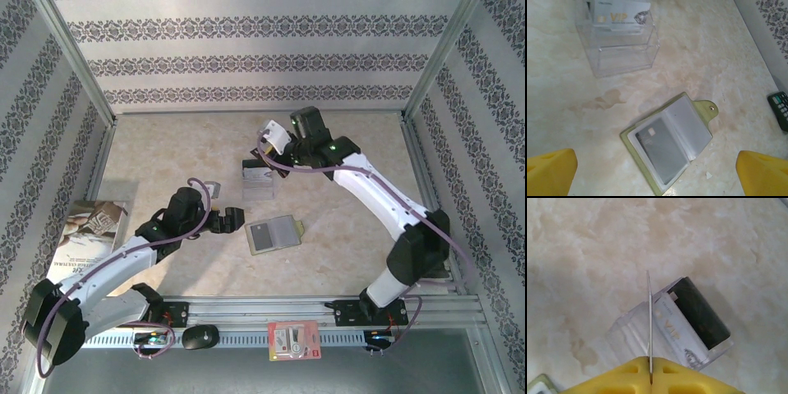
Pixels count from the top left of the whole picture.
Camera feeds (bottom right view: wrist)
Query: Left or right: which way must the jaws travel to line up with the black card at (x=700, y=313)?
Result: Right
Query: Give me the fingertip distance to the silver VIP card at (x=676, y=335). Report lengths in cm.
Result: 20.4 centimeters
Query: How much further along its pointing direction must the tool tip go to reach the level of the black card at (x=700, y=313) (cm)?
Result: 17.4 centimeters
